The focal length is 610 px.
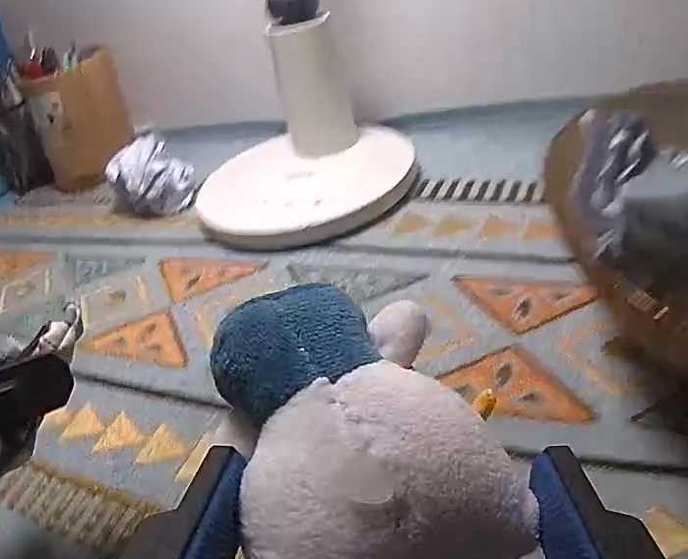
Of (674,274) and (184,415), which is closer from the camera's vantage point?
(674,274)

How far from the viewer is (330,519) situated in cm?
9.7

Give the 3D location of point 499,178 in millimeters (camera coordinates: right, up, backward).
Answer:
(104, 69, -397)

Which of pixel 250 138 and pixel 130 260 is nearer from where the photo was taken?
pixel 130 260

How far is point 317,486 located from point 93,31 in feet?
1.927

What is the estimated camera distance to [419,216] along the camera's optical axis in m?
0.379

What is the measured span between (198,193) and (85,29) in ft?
0.826

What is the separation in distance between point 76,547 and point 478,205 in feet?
0.974

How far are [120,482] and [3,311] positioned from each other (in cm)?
22.2

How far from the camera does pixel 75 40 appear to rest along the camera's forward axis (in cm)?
56.0

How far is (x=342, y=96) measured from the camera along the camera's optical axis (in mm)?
427

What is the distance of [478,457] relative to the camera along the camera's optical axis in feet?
0.336

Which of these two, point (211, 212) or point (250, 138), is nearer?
point (211, 212)

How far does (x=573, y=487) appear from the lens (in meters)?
0.097

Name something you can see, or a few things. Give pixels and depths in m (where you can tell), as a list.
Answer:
- mat (275,275)
- woven basket (673,354): 0.177 m

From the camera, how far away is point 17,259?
1.514 ft

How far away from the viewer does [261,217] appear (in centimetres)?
38.3

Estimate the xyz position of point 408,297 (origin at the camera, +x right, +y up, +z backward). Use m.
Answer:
(0.034, -0.009, -0.314)
